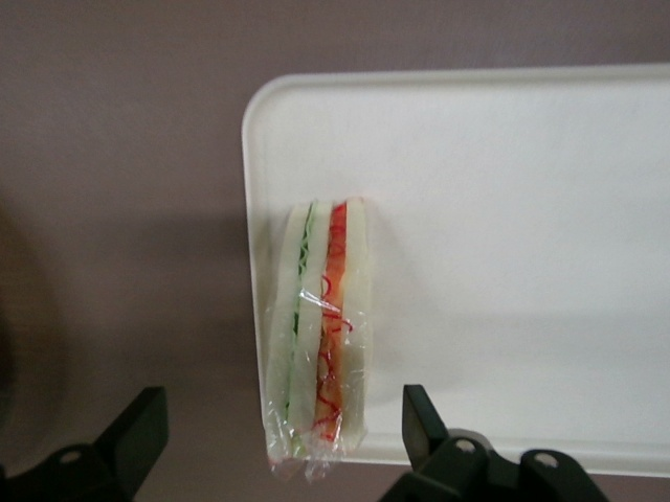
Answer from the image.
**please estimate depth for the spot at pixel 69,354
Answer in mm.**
317 millimetres.

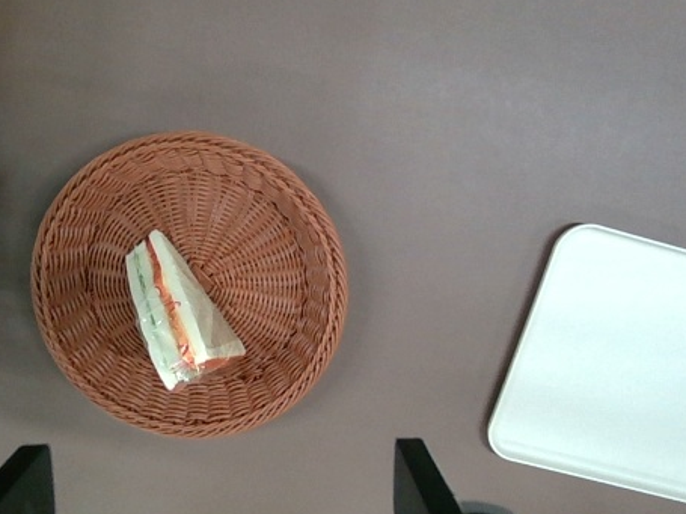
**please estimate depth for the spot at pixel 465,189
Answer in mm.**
585 millimetres.

